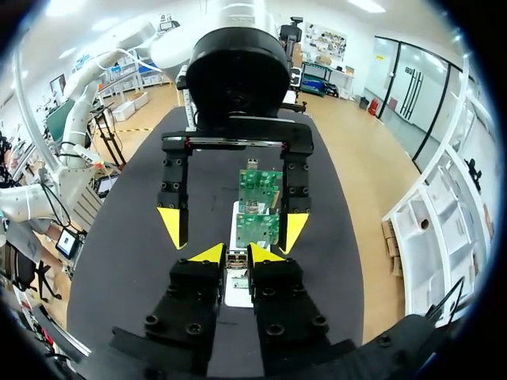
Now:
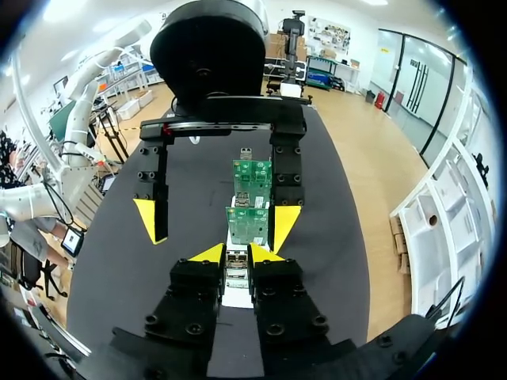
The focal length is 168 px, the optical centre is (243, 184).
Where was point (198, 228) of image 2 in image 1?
[201, 232]
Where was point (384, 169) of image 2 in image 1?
[377, 175]
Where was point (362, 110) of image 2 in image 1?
[355, 116]
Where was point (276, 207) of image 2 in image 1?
[289, 215]
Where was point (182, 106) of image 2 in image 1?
[205, 122]
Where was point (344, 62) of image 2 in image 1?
[339, 68]
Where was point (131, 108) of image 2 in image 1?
[126, 109]
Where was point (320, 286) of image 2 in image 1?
[317, 285]
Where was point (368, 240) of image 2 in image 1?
[361, 244]
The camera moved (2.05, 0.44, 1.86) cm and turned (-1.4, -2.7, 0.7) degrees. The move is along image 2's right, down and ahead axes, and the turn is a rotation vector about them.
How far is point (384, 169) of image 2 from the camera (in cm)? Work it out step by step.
Match in image 1: (377, 175)
Lens distortion: too large to triangulate
Estimated depth ≈ 143.8 cm
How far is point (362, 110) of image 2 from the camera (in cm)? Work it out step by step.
Match in image 1: (355, 116)
Lens distortion: too large to triangulate
Estimated depth ≈ 242.4 cm
